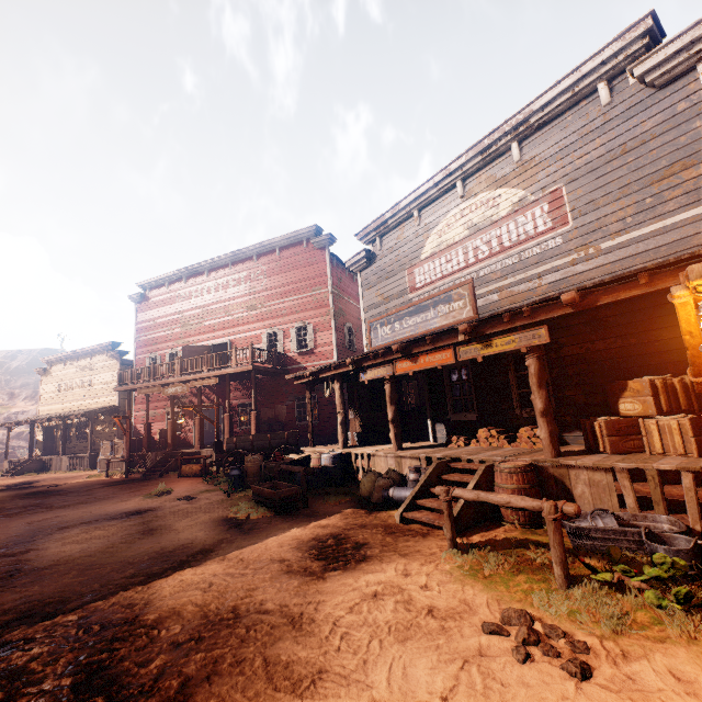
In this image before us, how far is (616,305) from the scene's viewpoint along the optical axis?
23.1ft

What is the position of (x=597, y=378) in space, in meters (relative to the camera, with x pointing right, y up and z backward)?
(5.08, -0.58, -7.25)

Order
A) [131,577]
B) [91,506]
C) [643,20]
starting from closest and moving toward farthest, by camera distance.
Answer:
1. [131,577]
2. [643,20]
3. [91,506]

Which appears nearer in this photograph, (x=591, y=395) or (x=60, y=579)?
(x=60, y=579)

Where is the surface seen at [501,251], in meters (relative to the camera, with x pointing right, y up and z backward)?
(3.90, 2.57, -9.07)

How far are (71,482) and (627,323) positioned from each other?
23176 mm

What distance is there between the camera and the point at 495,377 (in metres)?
9.09

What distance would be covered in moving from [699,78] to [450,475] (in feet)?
27.9

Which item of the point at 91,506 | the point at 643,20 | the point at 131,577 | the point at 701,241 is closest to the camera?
the point at 131,577

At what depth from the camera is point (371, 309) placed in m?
13.2

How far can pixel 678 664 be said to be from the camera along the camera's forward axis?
106 inches

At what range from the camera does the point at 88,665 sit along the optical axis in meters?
3.30

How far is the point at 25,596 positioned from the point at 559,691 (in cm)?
656

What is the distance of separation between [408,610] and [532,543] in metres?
2.34

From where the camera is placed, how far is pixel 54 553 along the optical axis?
6.66 meters

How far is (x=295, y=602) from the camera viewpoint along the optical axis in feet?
13.4

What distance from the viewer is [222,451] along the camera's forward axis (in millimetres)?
14367

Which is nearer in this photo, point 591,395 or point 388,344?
point 591,395

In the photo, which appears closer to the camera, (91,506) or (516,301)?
(516,301)

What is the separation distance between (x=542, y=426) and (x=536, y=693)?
4.48 m

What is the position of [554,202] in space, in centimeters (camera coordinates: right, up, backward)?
(468, 342, -808)

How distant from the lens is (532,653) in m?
2.91

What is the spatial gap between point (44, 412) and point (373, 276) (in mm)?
31176
